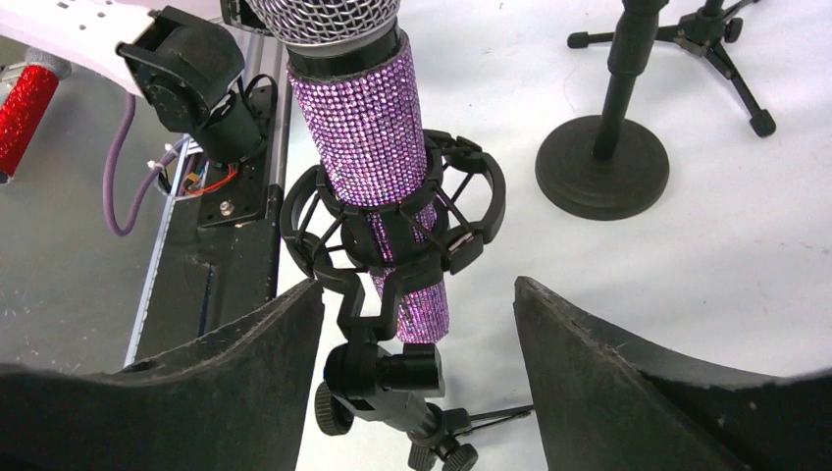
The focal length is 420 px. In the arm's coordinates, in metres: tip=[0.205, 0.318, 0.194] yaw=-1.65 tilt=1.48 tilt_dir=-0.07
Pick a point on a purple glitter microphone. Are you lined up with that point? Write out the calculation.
Purple glitter microphone: at (341, 36)
Spot straight below the gripper: (419, 290)
Gap right in the image ≈ -0.008 m
Gap up in the image ≈ 0.040 m
Image right, in the arm's axes = (cos(yaw), sin(yaw)) = (cos(-1.65), sin(-1.65)) = (-0.079, -0.997)
Image up, in the arm's axes = (-sin(yaw), cos(yaw)) = (0.997, -0.079)
Move = gap right · image right + gap up · image up = -0.008 · (-0.079, -0.997) + 0.040 · (0.997, -0.079) = (0.041, 0.005) m
New position = tip + move = (0.205, 0.318) + (0.041, 0.005) = (0.246, 0.323) m
Length of the move = √(0.041² + 0.005²) = 0.041 m
Lined up (within 0.02 m)? 0.041 ≥ 0.02, so no
